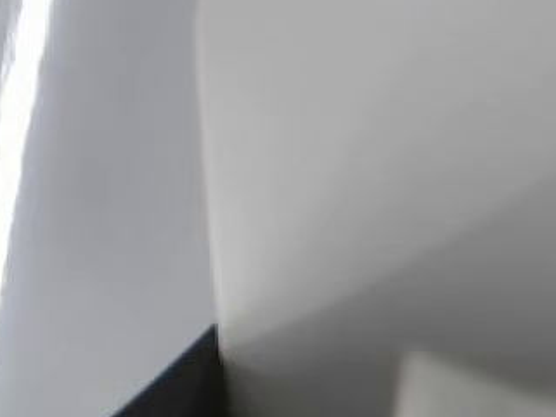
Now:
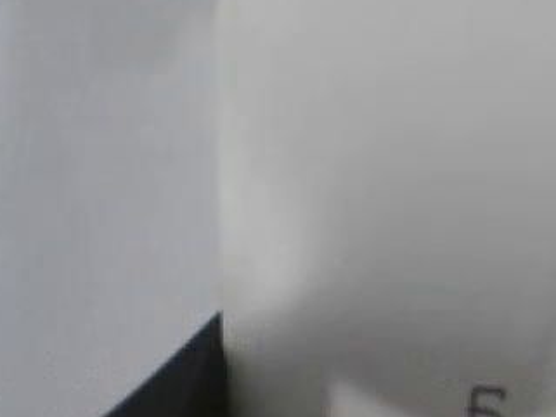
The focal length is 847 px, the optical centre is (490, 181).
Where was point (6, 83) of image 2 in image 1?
out of view
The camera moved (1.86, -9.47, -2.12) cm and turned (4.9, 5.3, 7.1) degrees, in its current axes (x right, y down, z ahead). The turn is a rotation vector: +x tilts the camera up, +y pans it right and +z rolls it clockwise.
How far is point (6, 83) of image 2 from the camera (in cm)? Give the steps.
Same point in image 1: out of view, so can't triangulate
Depth: about 13.6 cm
